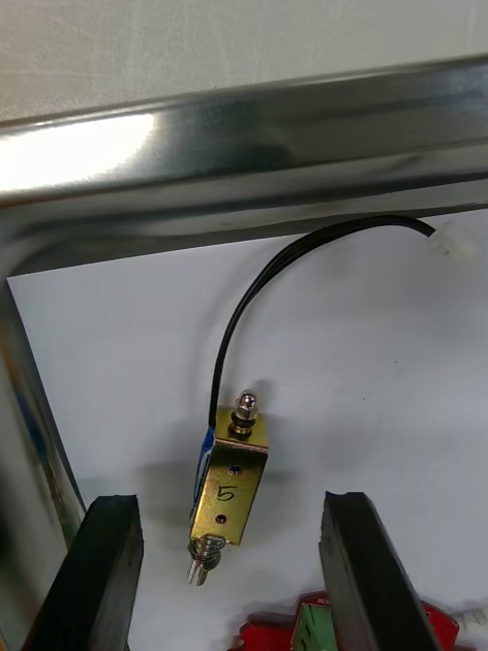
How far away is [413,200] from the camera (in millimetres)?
89

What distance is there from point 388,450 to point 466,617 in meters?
0.074

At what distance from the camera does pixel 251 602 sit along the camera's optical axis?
130mm

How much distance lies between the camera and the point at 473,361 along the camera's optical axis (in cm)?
10.8

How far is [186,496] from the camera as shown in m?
0.115

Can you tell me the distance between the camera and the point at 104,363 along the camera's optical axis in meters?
0.101

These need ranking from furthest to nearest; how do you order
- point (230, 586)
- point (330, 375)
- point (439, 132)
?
point (230, 586)
point (330, 375)
point (439, 132)

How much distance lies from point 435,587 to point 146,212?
14.4cm

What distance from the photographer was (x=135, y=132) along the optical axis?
59mm

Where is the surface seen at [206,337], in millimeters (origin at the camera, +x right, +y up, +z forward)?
(-9, -3, 101)

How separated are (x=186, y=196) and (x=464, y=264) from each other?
71 mm

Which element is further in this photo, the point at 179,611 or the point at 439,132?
the point at 179,611

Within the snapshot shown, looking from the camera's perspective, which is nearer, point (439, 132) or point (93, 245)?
point (439, 132)

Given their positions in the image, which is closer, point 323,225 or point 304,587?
point 323,225

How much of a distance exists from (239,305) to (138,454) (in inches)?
1.99

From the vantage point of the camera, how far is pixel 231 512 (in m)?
0.099

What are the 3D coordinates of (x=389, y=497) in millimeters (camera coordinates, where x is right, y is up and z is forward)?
(42, -50, 120)

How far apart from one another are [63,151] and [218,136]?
2.4cm

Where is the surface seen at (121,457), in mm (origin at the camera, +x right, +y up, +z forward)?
(-33, -36, 110)

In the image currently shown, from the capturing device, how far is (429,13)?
3.27 inches

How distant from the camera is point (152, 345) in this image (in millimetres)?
101

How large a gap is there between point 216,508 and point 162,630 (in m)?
0.066

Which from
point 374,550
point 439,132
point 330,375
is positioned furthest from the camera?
point 330,375
